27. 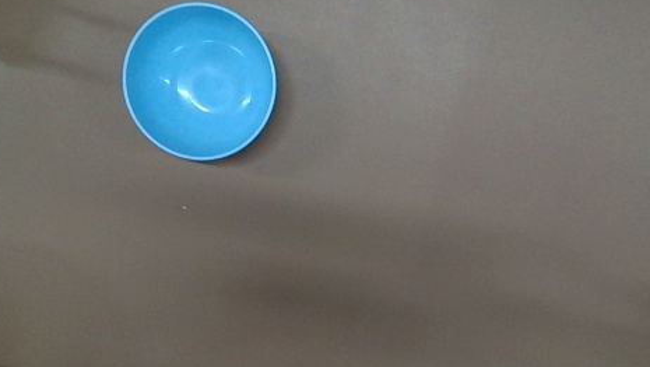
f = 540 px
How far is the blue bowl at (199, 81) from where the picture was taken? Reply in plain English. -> Approximately 50.7 cm.
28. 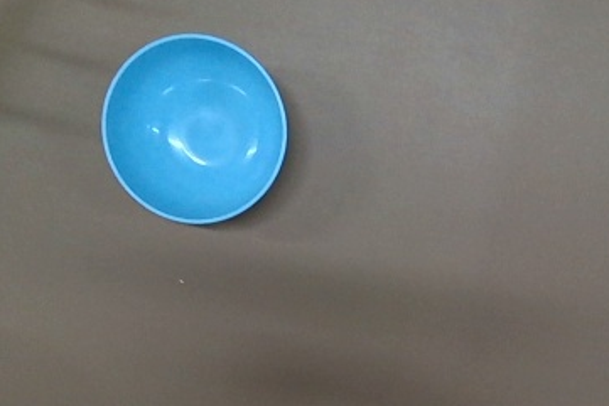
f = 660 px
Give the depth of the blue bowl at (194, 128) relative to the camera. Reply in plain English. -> About 50.8 cm.
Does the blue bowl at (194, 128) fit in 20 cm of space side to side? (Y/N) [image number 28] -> Y
